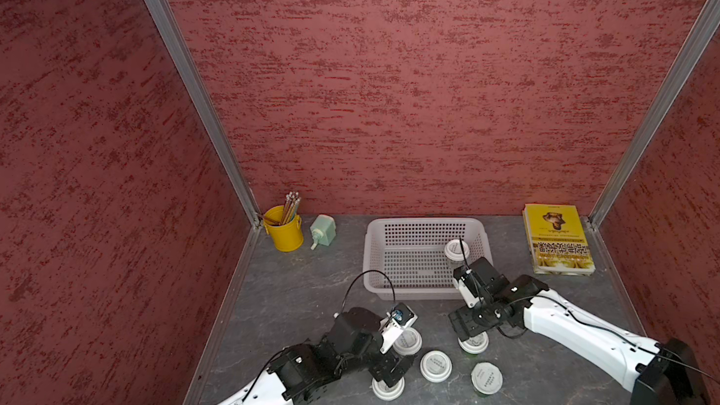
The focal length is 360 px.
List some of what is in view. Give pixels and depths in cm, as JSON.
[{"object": "yogurt cup bottom right green", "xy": [486, 377], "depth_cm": 82.2}, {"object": "yellow pencil cup", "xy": [287, 237], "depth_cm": 110.1}, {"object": "yellow book", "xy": [556, 236], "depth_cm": 114.5}, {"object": "yogurt cup", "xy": [436, 366], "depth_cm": 83.7}, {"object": "pencils bunch", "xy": [291, 202], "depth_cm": 103.6}]
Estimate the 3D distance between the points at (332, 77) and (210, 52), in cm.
29.0
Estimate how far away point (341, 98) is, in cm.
93.6
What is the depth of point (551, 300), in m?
0.57
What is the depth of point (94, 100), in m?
0.63
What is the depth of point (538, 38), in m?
0.82
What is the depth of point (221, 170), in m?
1.06
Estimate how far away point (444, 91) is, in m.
0.92
